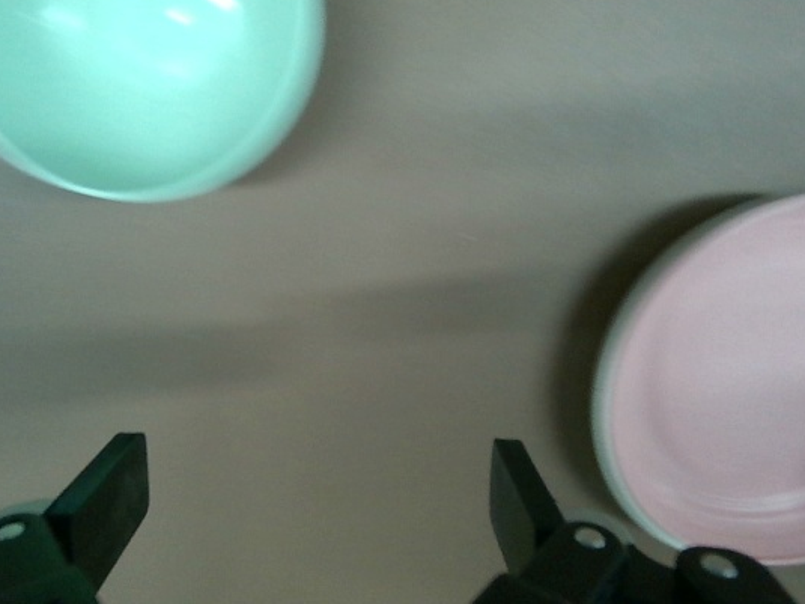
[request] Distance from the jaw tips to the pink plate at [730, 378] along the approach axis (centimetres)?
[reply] 13.0 centimetres
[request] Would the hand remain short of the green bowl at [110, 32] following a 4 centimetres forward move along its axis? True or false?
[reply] True
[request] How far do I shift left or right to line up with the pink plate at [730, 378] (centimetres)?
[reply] Right: 20.1 centimetres
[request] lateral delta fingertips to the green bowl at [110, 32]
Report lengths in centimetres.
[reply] Left: 9.2 centimetres
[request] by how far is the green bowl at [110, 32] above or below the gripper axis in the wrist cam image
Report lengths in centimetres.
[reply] Up: 14.5 centimetres
